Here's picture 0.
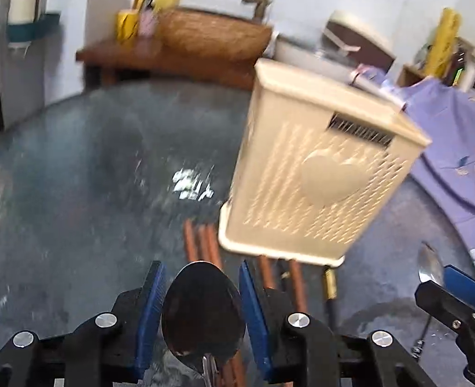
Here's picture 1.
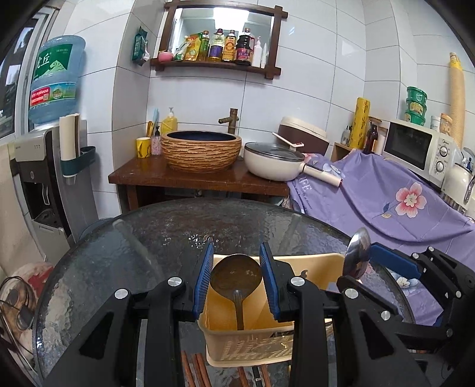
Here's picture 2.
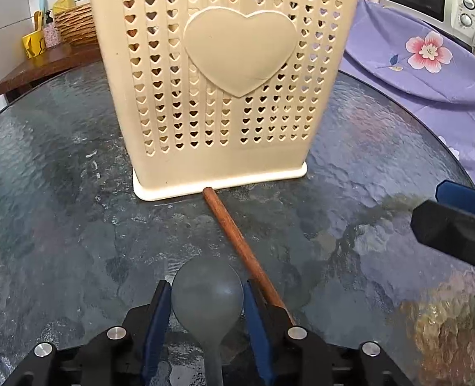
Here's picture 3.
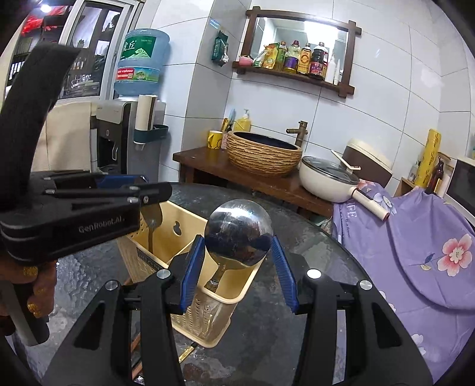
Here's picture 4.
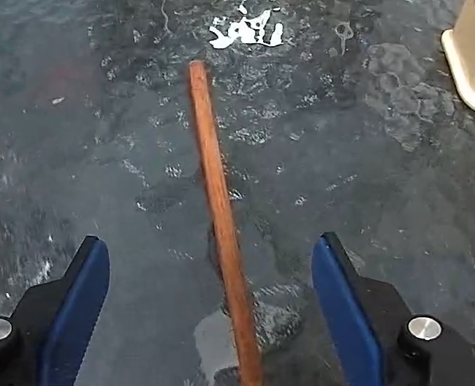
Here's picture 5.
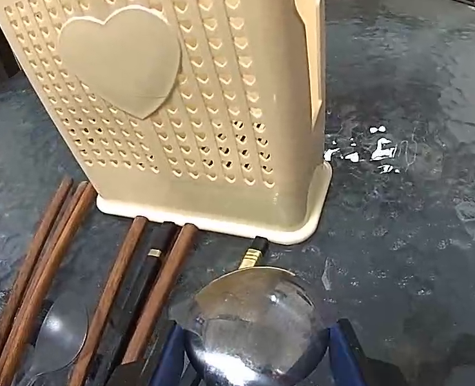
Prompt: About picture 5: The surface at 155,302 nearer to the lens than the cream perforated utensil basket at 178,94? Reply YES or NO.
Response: NO.

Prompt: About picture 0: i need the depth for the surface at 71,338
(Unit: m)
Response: Roughly 0.062 m.

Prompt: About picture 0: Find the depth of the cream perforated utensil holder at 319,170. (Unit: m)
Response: Roughly 0.201 m.

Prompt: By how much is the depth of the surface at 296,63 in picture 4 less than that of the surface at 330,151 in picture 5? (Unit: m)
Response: 0.035 m.

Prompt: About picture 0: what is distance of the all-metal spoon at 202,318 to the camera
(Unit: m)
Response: Roughly 0.111 m.

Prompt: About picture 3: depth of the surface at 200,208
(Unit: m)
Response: Roughly 0.484 m.

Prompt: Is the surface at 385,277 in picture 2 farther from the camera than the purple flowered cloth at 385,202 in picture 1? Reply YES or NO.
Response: NO.

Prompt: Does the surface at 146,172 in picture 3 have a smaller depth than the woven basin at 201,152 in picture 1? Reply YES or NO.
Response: NO.

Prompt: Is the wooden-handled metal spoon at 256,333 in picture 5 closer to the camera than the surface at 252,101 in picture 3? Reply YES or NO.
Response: YES.

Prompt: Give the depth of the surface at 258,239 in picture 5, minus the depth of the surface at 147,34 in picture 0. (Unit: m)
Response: -0.745 m.

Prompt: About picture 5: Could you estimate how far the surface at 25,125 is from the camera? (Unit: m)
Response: Roughly 0.353 m.

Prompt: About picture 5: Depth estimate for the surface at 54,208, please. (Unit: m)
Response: Roughly 0.237 m.

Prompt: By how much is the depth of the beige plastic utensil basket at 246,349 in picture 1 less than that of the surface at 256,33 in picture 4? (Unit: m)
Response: 0.098 m.

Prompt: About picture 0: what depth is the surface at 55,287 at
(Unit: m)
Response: Roughly 0.179 m.

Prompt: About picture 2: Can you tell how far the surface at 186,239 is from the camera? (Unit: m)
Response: Roughly 0.148 m.

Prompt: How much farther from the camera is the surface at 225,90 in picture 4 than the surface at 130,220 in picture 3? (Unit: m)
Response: 0.104 m.

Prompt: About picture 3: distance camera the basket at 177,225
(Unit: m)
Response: Roughly 0.196 m.

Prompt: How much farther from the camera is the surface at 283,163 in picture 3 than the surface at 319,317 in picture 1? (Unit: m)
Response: 0.717 m.

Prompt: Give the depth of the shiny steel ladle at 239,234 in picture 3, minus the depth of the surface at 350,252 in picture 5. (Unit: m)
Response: -0.065 m.

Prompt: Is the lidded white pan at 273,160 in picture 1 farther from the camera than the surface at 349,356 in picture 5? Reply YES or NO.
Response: YES.

